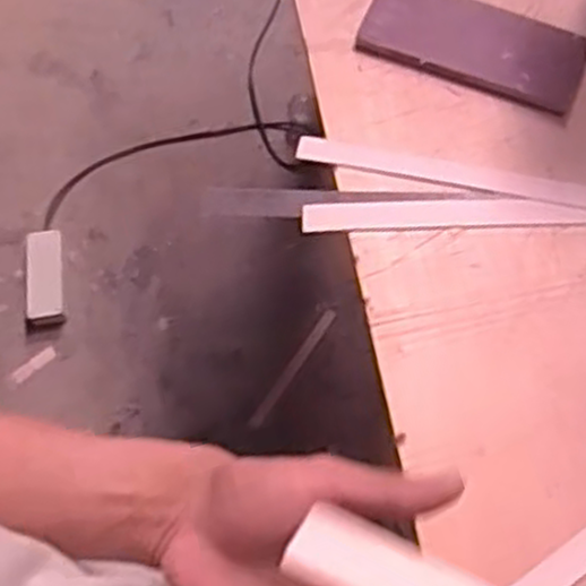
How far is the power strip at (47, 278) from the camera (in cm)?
147.5
